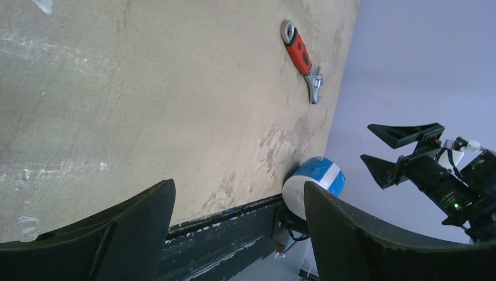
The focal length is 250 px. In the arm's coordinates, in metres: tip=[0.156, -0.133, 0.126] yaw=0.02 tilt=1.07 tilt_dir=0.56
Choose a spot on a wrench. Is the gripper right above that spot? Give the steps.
Wrench: at (293, 42)
Where the gripper would land: (117, 141)
Offset right in the picture: about 0.311 m
Offset up in the picture: about 0.078 m
Picture right, in the arm's axes = (cos(yaw), sin(yaw)) = (cos(0.02), sin(0.02)) = (1.000, 0.020)
Picture up, in the arm's axes = (-sin(yaw), cos(yaw)) = (-0.020, 1.000)
Move = offset right * picture right + offset up * picture up = 0.311 * (1.000, 0.020) + 0.078 * (-0.020, 1.000) = (0.309, 0.084) m
Goal = tip + move = (0.156, -0.133) + (0.309, 0.084) = (0.465, -0.049) m
Distance to move = sqrt(0.309^2 + 0.084^2) = 0.320 m
Lined up (within 0.02 m)? 0.320 >= 0.02, so no
